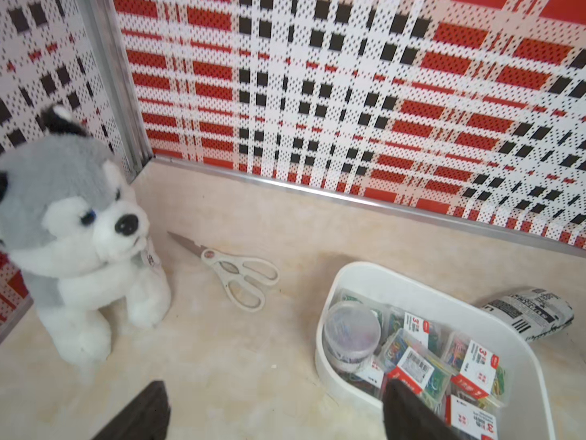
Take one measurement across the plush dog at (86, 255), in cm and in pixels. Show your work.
True size ~ 21.7 cm
Edges: (4, 153), (145, 327)
Size in the image = sqrt((145 - 4)**2 + (327 - 153)**2) = 224 px
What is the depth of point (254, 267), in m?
0.424
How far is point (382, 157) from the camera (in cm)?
53.7
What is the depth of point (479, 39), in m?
0.380
